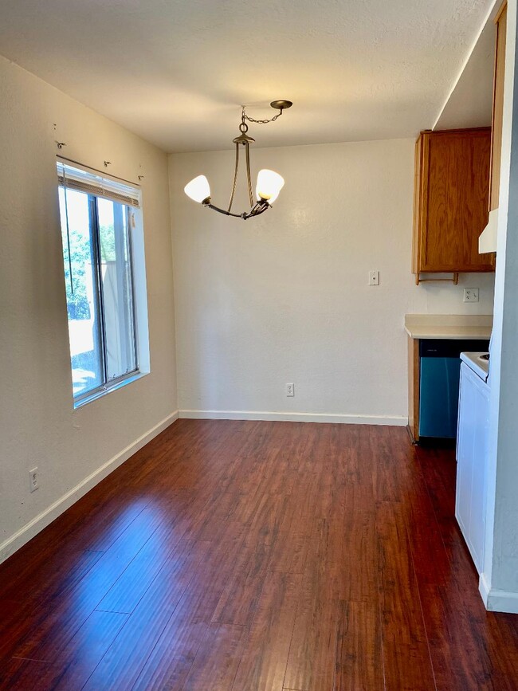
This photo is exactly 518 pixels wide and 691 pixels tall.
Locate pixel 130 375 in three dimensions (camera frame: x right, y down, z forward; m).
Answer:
(-0.98, 0.23, 3.89)

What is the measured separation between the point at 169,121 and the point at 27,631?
297 centimetres

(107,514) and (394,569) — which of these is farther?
(107,514)

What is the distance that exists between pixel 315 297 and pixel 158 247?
4.49ft

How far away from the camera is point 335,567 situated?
7.48ft

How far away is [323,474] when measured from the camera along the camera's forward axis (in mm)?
3320

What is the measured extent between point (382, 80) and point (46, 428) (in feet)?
8.45

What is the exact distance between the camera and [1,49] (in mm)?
2273

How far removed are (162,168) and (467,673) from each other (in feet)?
12.9

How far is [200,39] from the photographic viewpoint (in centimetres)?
217

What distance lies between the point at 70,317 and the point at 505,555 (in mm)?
2550

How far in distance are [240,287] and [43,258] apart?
198cm

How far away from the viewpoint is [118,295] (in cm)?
375

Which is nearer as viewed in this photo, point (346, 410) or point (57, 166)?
point (57, 166)

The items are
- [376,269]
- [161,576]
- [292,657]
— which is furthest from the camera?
[376,269]

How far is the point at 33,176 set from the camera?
2.61m

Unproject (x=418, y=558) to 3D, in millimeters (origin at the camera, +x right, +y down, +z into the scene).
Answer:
(733, 977, 2334)

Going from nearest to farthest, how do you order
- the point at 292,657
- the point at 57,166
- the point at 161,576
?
the point at 292,657 < the point at 161,576 < the point at 57,166

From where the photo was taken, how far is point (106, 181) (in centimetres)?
337

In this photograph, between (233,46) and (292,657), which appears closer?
(292,657)

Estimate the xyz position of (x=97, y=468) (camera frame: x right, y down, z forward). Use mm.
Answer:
(-1035, 787, 3262)

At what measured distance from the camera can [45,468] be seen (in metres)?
2.71

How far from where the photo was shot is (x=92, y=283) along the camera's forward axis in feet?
11.0
